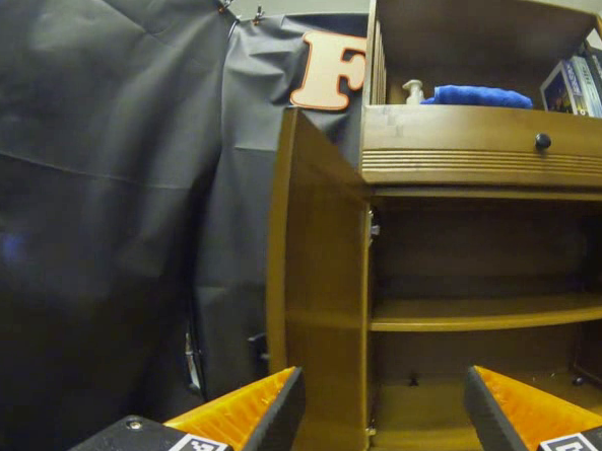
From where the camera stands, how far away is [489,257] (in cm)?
65.3

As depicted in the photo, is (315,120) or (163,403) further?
(315,120)

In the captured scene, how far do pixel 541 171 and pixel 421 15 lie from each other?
52.5 cm

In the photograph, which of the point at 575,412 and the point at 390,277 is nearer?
the point at 575,412

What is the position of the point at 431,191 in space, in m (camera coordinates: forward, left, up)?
(0.424, -0.181, 0.056)

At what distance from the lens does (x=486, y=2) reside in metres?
0.46

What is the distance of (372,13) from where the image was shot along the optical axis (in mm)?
523

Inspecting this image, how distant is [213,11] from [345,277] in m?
0.96

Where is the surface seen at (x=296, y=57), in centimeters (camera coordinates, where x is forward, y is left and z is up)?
(86.2, 4.4, 56.9)

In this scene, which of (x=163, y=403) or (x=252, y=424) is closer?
(x=252, y=424)

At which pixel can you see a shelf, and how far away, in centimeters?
(509, 312), 43.3 centimeters

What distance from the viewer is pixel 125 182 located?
0.53 m

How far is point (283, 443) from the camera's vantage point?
0.10 meters

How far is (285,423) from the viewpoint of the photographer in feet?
0.37

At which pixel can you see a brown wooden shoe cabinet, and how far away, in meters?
(509,157), 0.380 meters

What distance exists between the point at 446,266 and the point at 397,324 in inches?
13.09

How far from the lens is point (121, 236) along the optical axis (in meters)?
0.52

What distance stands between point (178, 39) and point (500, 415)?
0.92m

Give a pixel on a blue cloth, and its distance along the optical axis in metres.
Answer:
[478,96], 0.432 metres

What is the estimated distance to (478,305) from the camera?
1.729 feet
